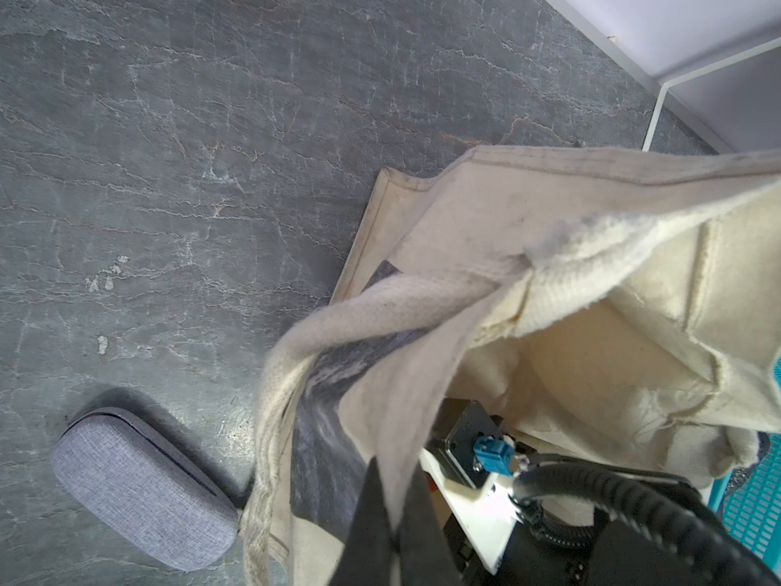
real length of the grey case? [centimeters] Reply in plain English.
Answer: It measures roughly 15.8 cm.
